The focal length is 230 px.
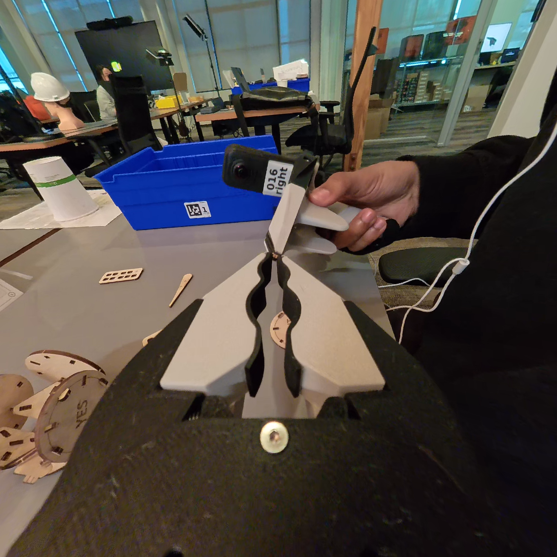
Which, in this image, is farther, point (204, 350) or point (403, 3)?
point (403, 3)

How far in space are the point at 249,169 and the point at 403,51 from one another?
5.50 meters

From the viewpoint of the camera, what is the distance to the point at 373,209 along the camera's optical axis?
0.772 feet

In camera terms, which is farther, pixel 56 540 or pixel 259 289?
pixel 259 289

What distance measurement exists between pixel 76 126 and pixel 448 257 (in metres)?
2.89

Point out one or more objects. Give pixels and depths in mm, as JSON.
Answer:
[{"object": "blue bin", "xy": [186, 186], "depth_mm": 377}, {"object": "slotted wooden strip", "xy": [120, 275], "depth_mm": 331}, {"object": "wooden stick", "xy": [180, 289], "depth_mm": 295}, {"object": "upturned white cup", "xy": [60, 190], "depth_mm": 474}, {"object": "disc assembly", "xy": [60, 407], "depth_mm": 142}, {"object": "grey table", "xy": [90, 316], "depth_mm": 276}]

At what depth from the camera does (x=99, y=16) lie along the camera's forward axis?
475.3cm

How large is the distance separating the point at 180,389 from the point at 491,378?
19.2cm

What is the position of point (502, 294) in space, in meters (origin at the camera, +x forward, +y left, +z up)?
(0.157, -0.151, -0.011)

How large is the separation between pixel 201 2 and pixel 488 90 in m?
5.87

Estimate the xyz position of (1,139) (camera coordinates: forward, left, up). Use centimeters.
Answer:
(169.6, 200.7, 100.9)

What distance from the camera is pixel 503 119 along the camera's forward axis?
83.14 inches

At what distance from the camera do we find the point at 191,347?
75mm

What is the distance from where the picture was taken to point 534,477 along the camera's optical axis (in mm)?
118

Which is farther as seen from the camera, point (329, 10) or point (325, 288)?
point (329, 10)

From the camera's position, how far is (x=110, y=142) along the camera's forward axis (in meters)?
2.05

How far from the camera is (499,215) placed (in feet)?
0.54

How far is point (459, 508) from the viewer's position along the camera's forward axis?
41mm
